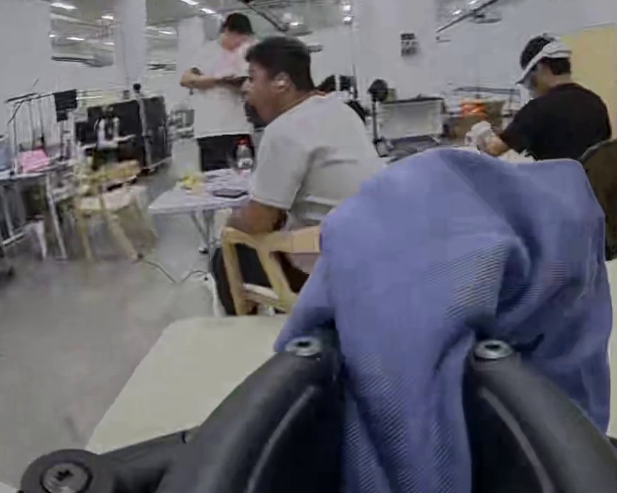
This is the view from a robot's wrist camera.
What's the range from the camera to the spot at (317, 147)?
Answer:
About 1.11 metres.
camera distance: the spot at (383, 63) less than the spot at (180, 299)? (yes/no)
Answer:
No.
In this picture, how far from the camera is the spot at (273, 132)?
Answer:
About 1.13 metres.
If you stretched a string from the spot at (170, 293) straight to the spot at (273, 132), how long would it be?
Answer:
About 1.68 metres.
how much further is the spot at (434, 127) than the spot at (545, 144) from the cam
Answer:
About 4.67 metres.
